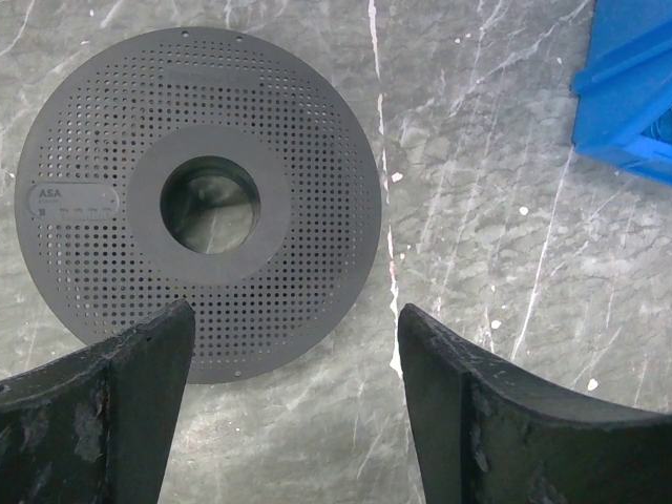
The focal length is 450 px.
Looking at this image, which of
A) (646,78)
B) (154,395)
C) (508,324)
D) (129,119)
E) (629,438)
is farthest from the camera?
(508,324)

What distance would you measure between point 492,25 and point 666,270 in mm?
262

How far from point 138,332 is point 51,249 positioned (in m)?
0.157

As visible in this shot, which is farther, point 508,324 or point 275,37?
point 508,324

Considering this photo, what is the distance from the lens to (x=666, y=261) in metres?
0.412

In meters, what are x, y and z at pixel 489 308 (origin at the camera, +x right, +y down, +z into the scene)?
(0.122, 0.045, 0.367)

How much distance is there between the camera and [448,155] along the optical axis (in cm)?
36.0

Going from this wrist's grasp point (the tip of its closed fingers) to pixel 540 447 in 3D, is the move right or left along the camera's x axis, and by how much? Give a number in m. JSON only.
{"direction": "right", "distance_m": 0.039}

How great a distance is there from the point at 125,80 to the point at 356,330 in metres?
0.222

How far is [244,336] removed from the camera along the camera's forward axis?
0.256 metres

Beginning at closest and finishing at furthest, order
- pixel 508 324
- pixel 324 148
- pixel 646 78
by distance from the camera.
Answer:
pixel 324 148
pixel 646 78
pixel 508 324

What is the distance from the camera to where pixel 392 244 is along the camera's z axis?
0.347 meters

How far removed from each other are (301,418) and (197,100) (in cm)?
22.7

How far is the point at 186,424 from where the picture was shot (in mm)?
308

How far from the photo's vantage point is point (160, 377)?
4.47 inches

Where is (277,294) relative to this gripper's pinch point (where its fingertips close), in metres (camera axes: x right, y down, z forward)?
(-0.021, 0.006, 0.113)

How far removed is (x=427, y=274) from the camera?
354 millimetres

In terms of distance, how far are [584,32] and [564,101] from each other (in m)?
0.064

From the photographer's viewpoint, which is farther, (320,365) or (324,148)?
(320,365)

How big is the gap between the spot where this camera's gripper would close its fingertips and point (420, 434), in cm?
5.5

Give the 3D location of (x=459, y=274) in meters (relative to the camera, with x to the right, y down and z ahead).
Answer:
(0.096, 0.018, 0.361)

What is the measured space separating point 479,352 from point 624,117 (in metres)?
0.307

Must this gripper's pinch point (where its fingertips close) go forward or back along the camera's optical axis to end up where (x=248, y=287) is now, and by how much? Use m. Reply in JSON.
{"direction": "forward", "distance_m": 0.106}

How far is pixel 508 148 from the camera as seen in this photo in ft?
1.225

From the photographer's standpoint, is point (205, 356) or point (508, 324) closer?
point (205, 356)

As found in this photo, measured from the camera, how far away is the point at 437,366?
0.103 metres

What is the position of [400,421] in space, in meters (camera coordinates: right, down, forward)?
(0.049, 0.130, 0.348)
